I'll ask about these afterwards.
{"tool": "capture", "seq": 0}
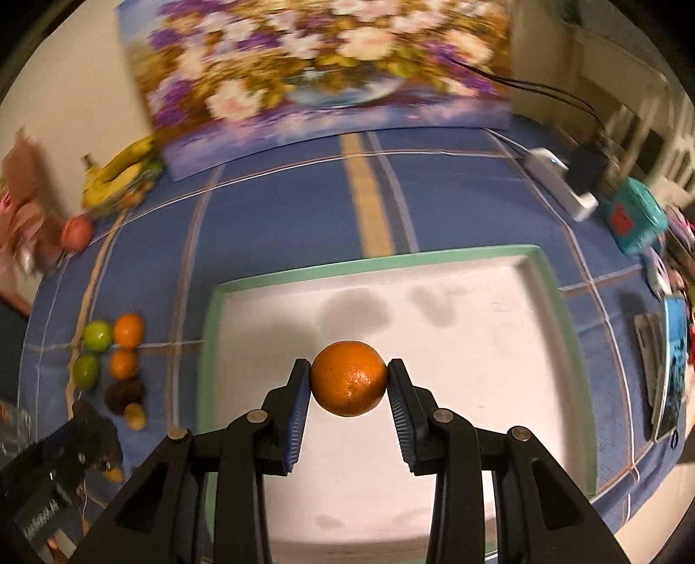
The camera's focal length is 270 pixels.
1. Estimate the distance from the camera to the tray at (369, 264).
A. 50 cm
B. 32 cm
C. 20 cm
C
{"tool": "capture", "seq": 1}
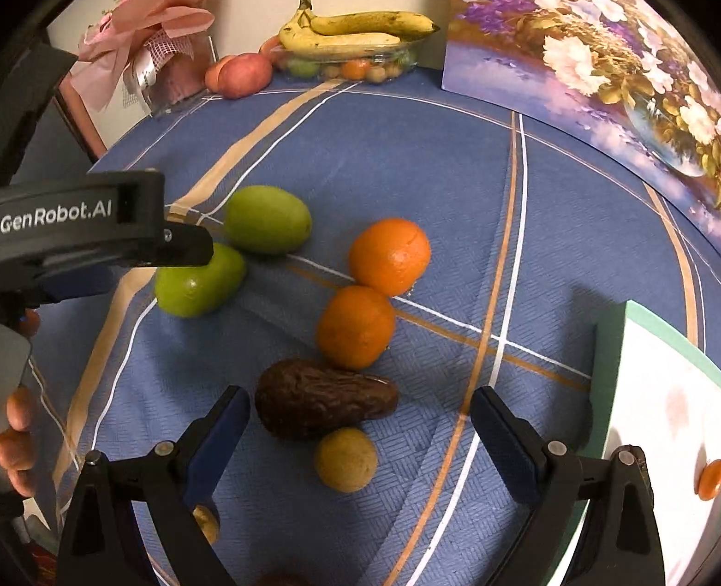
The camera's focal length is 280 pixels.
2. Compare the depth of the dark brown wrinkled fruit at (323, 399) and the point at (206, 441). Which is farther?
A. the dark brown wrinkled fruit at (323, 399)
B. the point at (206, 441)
A
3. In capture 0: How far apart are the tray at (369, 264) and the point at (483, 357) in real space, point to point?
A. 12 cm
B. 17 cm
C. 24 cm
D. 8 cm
A
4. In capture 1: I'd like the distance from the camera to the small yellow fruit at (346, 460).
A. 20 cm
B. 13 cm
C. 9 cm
C
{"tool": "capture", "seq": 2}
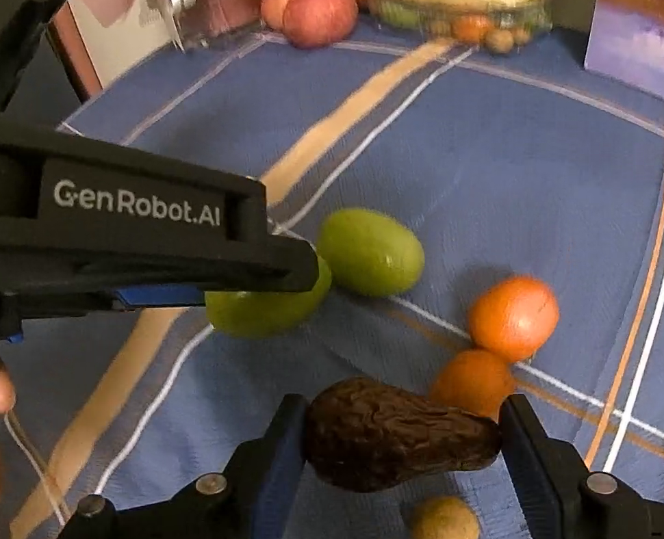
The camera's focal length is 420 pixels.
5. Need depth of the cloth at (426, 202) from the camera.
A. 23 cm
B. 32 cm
A
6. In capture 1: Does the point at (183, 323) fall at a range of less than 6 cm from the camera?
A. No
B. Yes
A
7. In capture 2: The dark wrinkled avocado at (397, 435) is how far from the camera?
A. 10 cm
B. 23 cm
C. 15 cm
A
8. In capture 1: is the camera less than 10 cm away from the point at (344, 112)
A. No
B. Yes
A
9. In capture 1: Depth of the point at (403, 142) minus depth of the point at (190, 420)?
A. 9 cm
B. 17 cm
A
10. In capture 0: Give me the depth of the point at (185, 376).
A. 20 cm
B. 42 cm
A
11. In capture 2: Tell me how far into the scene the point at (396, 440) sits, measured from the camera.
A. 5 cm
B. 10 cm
B
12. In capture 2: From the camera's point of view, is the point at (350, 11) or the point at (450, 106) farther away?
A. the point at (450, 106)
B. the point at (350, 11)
B
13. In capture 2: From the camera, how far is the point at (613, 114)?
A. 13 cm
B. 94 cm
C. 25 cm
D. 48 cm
C
